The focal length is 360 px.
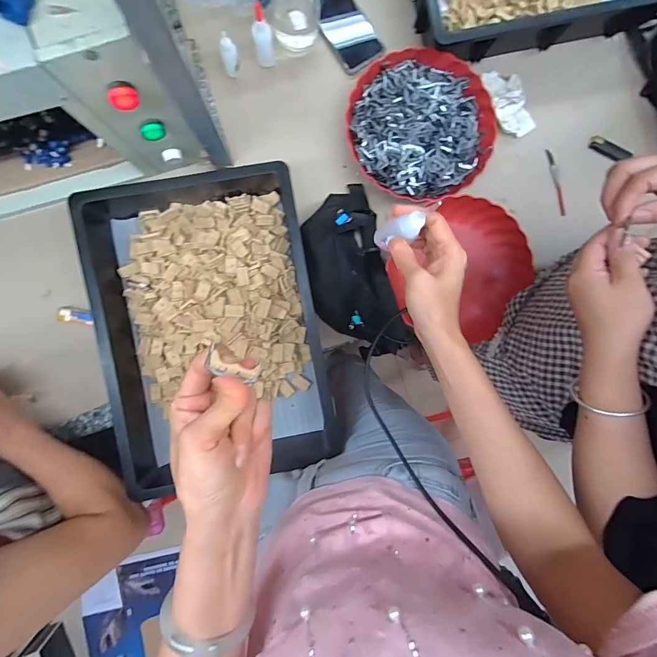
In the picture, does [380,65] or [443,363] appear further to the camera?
[380,65]

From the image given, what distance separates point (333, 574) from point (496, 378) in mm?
399

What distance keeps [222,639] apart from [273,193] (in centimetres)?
54.7

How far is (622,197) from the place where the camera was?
1.058 ft

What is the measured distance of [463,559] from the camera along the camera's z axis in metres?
0.336

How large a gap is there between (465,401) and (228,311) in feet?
1.214

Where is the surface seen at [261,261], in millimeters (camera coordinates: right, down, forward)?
(-107, -108, 576)

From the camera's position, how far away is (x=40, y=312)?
2.051ft

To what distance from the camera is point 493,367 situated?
0.578 metres

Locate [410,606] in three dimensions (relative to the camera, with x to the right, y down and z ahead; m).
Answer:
(0.053, 0.178, 0.242)

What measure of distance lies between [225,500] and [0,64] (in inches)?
16.87

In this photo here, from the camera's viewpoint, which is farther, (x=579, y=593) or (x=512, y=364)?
(x=512, y=364)

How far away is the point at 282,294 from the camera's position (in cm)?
60.1

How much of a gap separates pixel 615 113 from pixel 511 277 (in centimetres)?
37.8

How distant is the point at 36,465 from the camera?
54.1cm

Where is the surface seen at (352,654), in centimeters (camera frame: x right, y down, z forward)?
(1.5, 19.8, 23.2)

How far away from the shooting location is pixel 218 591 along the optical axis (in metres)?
0.260

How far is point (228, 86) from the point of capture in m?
0.603

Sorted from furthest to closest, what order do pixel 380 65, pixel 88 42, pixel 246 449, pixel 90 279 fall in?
pixel 380 65
pixel 90 279
pixel 88 42
pixel 246 449

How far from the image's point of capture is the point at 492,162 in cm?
64.5

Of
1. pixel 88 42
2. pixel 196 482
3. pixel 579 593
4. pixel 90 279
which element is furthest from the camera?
pixel 90 279

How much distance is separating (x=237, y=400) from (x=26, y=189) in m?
0.624

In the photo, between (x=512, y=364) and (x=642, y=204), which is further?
(x=512, y=364)
